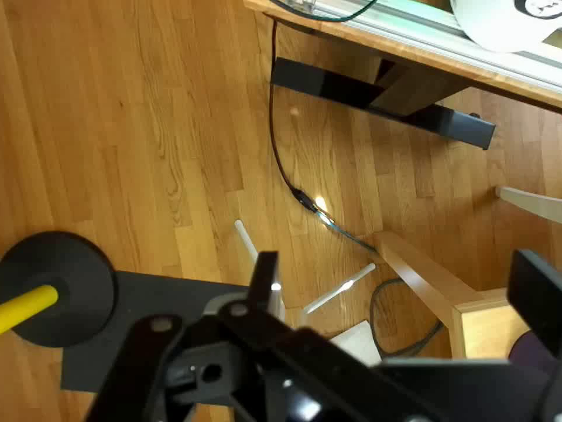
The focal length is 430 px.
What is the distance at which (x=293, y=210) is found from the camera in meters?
1.360

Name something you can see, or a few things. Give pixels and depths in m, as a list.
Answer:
- floor (172,117): 1.344 m
- table leg (415,275): 0.828 m

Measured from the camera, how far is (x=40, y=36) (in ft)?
4.388

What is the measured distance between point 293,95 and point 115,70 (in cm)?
53.6

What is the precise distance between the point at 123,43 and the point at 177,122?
27.4 centimetres

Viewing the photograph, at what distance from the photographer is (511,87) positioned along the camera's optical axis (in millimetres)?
519

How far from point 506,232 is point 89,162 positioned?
1.336m

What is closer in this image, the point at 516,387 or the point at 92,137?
the point at 516,387

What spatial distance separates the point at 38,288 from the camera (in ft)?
4.471

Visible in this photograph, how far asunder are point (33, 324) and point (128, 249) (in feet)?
1.235

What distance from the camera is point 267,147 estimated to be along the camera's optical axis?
4.396 feet

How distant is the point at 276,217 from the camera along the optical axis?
136.6 cm

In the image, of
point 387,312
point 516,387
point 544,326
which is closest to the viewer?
point 516,387

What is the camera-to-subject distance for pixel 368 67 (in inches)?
50.68

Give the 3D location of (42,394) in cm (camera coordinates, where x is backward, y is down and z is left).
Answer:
(-148.6, 60.7, 78.4)

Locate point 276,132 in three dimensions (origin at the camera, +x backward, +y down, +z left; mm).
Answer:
(-1332, -243, 13)

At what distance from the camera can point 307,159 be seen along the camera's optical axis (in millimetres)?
1337

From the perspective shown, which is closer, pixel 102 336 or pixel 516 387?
pixel 516 387
